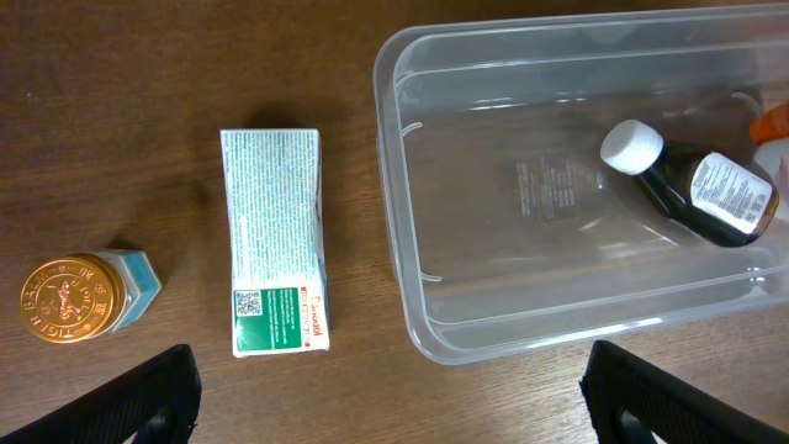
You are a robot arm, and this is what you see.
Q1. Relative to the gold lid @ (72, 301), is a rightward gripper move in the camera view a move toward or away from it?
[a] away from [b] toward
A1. a

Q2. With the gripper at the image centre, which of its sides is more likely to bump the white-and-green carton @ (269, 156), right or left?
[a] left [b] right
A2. a

